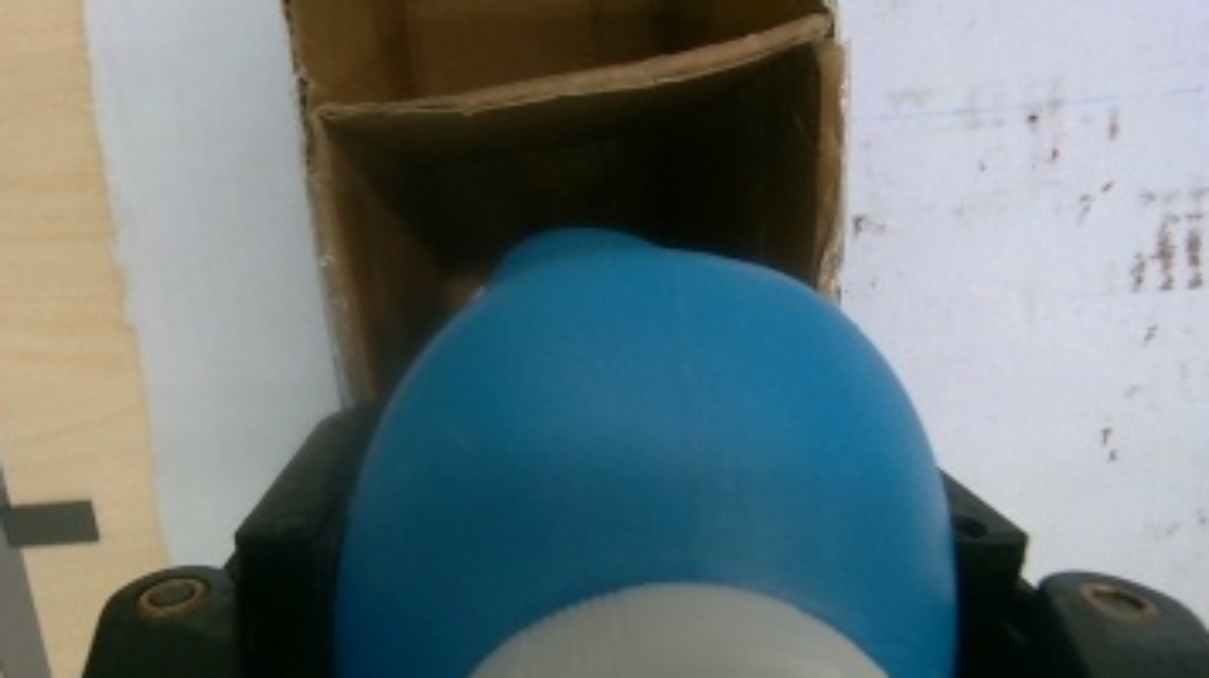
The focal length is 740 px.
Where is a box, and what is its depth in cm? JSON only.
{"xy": [543, 97], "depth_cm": 13.8}
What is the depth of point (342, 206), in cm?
14.7
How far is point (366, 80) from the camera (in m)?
0.191
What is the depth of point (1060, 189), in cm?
29.3
